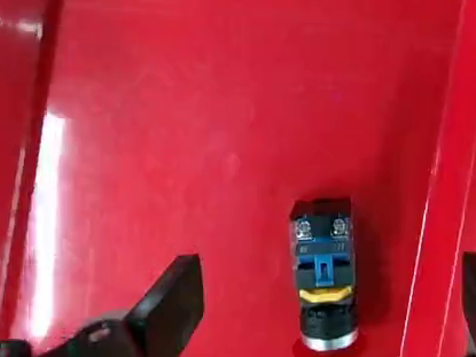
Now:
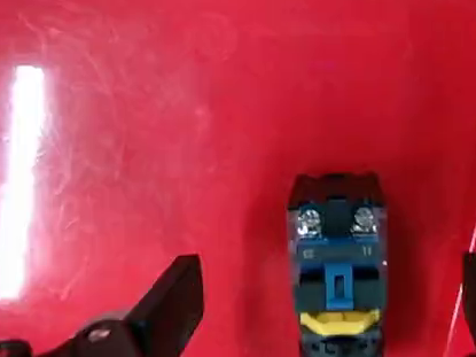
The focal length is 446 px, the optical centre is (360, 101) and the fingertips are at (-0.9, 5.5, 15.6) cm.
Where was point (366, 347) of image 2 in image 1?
[345, 314]
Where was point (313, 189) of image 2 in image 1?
[306, 208]
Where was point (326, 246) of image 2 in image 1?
[315, 244]
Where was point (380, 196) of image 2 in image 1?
[349, 211]
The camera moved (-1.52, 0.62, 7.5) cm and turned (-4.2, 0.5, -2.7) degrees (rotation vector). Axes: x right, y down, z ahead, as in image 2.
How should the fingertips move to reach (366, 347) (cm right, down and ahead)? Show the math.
In image 1: (345, 314)
Lens distortion: small
Without the rotation = (345, 314) rotated by (4.2, -0.5, 2.7) degrees = (333, 274)
Shift in y = 274 − 347 = -73 px
Pixels from centre = 274 − 101 = 173 px
Depth = (focal length × move down − pixels from centre × move ahead) / shift = (446 × 0.62 − 173 × 7.5) / (-73) = (276.52 − 1297.5) / (-73) = -1020.98 / (-73) = 14.0 cm
Right of the camera = (x − centre x) × depth / focal length = (366 − 360) × 14.0 / 446 = 0.2 cm
Down from the camera = (y − centre y) × depth / focal length = (347 − 101) × 14.0 / 446 = 7.7 cm
From the fingertips = (right, down, depth) − fingertips = (0.2, 7.7, 14.0) − (-0.9, 5.5, 15.6) = (1.1, 2.2, -1.6) cm
Is that point where the fingertips would close? no
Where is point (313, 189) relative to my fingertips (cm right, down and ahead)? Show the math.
In image 1: (306, 208)
Lens distortion: small
Without the rotation = (306, 208) rotated by (4.2, -0.5, 2.7) degrees = (299, 171)
Shift in y = 171 − 189 = -18 px
Pixels from centre = 171 − 101 = 70 px
Depth = (focal length × move down − pixels from centre × move ahead) / shift = (446 × 0.62 − 70 × 7.5) / (-18) = (276.52 − 525) / (-18) = -248.48 / (-18) = 13.8 cm
Right of the camera = (x − centre x) × depth / focal length = (313 − 360) × 13.8 / 446 = -1.5 cm
Down from the camera = (y − centre y) × depth / focal length = (189 − 101) × 13.8 / 446 = 2.7 cm
From the fingertips = (right, down, depth) − fingertips = (-1.5, 2.7, 13.8) − (-0.9, 5.5, 15.6) = (-0.6, -2.8, -1.8) cm
Is that point where the fingertips would close? no
